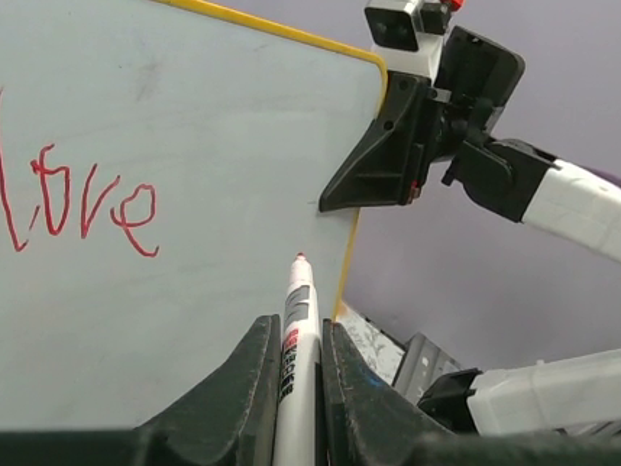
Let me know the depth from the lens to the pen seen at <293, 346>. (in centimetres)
13.4
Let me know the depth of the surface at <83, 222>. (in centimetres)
27.7
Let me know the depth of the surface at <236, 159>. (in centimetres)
34.9
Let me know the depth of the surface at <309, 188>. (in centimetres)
41.1
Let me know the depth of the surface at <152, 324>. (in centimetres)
32.3
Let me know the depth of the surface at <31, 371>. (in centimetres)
26.9
